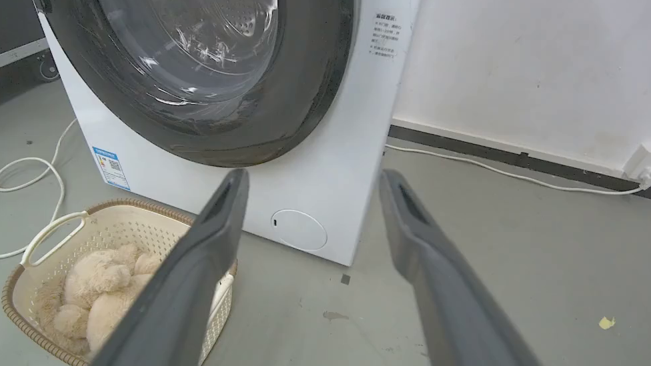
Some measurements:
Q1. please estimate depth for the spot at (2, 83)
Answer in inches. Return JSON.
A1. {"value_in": 43.8}

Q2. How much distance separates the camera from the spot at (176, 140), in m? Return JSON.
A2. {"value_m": 0.511}

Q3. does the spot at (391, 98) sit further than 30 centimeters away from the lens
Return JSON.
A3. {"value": true}

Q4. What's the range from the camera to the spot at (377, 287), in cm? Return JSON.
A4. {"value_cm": 66.6}

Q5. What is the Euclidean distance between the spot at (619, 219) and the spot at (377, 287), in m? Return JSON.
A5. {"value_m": 0.700}

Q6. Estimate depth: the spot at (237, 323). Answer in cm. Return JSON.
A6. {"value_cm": 58.1}

